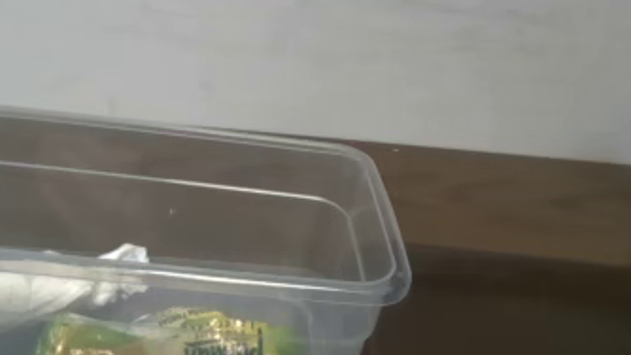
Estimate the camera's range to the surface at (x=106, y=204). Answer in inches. Somewhere near 13.9 in.
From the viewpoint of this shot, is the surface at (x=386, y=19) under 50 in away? yes
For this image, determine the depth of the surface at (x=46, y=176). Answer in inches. I'd estimate 13.4 in.
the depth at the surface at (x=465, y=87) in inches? The camera is 24.8 in from the surface at (x=465, y=87).
